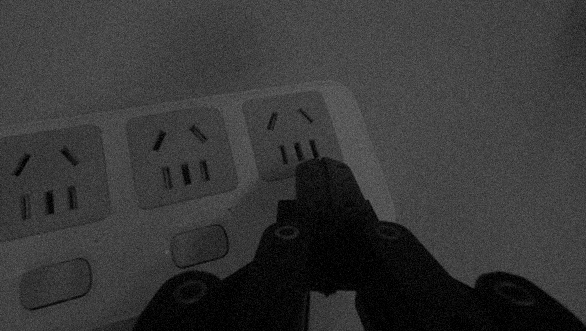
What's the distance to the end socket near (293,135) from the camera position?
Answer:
Approx. 0.118 metres.
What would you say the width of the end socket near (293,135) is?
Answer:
Approx. 0.034 metres.
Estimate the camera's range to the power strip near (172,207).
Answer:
Approx. 0.101 metres.
